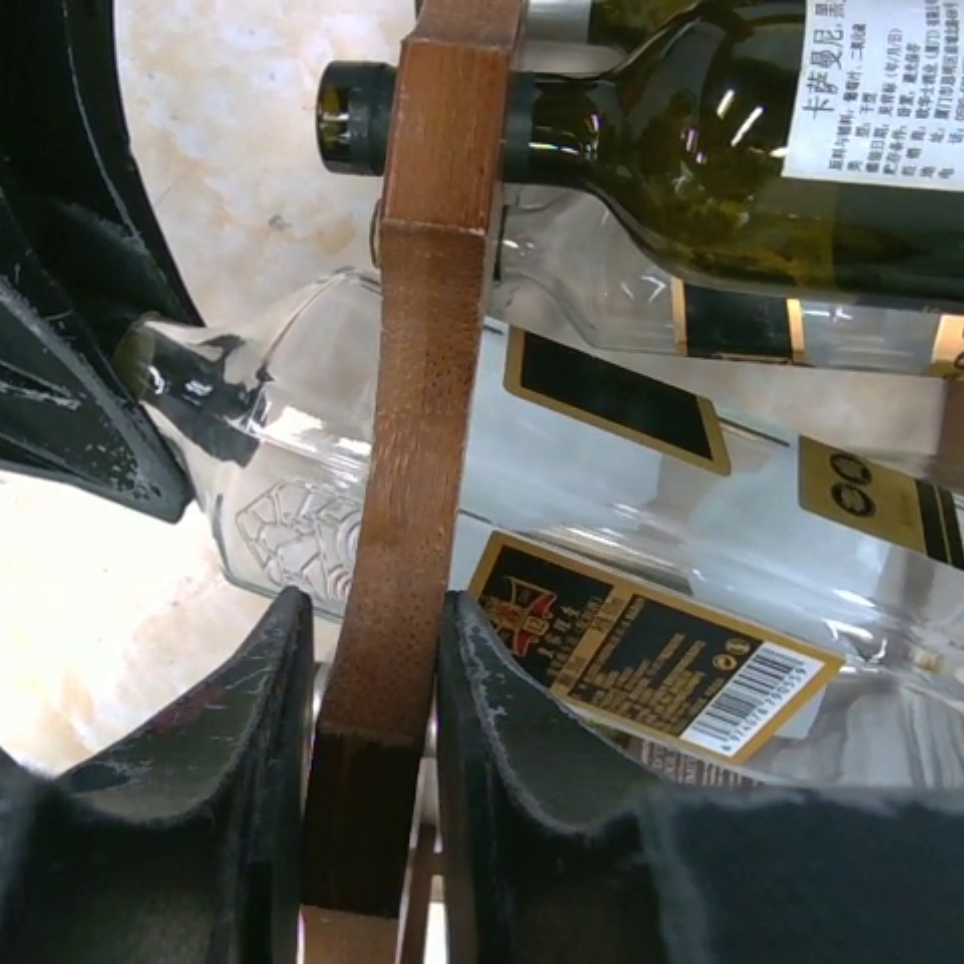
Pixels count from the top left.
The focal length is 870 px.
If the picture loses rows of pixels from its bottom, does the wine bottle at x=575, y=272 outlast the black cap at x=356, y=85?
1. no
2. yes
1

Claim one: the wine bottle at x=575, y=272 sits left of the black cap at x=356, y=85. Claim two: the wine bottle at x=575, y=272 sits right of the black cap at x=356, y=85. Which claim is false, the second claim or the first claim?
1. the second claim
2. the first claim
2

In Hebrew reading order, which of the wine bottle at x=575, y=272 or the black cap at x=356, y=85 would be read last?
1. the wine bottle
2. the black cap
2

